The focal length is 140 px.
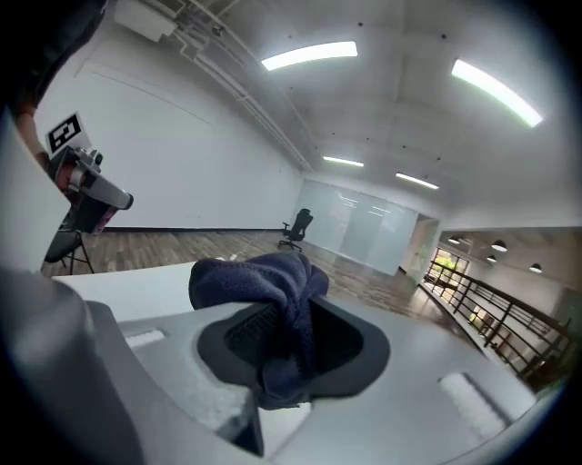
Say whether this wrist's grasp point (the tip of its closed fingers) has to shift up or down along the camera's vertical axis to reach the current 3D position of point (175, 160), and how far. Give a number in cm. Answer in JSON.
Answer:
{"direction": "up", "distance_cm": 116.7}

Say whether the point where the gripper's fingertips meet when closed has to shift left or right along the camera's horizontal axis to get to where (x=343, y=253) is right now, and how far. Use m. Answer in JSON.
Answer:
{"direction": "right", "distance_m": 1.568}

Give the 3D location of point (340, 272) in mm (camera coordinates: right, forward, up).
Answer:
(989, 2879, -956)

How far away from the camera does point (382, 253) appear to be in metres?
3.84

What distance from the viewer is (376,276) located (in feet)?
10.71

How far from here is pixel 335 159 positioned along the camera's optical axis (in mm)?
3480

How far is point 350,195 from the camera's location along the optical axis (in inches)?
168.86

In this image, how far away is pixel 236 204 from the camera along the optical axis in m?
3.11

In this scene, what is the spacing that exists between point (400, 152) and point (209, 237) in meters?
5.04

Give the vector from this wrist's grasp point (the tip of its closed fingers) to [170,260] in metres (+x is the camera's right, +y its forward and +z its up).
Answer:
(-1.531, 1.225, -0.325)

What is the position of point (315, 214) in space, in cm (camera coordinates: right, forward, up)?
(68.6, 478.5, 52.1)

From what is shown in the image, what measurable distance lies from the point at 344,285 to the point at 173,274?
248.1 cm

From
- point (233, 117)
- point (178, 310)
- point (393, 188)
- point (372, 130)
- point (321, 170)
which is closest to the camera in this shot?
point (178, 310)

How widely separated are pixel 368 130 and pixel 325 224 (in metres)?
3.07

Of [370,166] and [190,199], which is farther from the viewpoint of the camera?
[370,166]

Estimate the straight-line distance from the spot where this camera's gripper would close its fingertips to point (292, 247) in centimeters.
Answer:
328.4

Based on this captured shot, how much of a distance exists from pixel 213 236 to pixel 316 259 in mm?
2408

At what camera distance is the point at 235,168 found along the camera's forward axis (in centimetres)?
269.9

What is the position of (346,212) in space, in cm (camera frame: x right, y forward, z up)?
(164.9, 433.8, 57.4)

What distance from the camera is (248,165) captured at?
116.07 inches

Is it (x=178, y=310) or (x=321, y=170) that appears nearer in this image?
(x=178, y=310)

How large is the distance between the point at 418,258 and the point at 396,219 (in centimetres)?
154.3

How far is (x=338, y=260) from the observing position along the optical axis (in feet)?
12.40

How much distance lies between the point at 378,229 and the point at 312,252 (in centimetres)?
219.8

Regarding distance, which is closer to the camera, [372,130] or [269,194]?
[372,130]

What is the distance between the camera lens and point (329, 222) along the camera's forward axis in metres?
4.55

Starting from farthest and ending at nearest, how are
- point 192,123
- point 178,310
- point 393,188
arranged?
point 393,188
point 192,123
point 178,310
